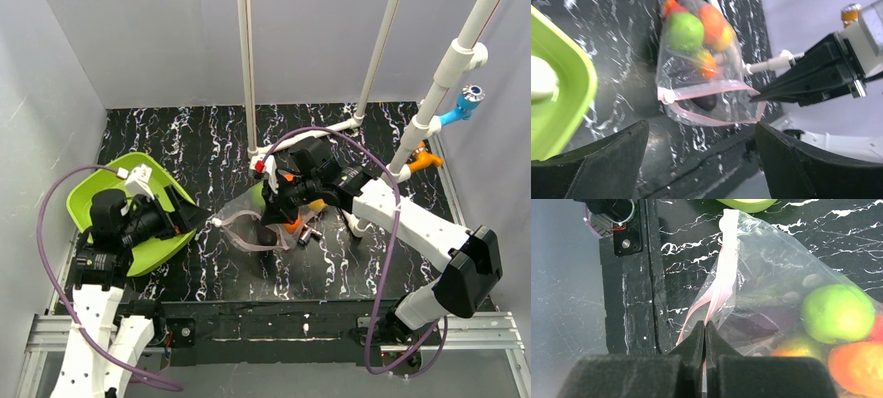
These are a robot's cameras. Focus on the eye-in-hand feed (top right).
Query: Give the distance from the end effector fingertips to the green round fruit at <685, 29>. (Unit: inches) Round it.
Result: Around 9 inches.
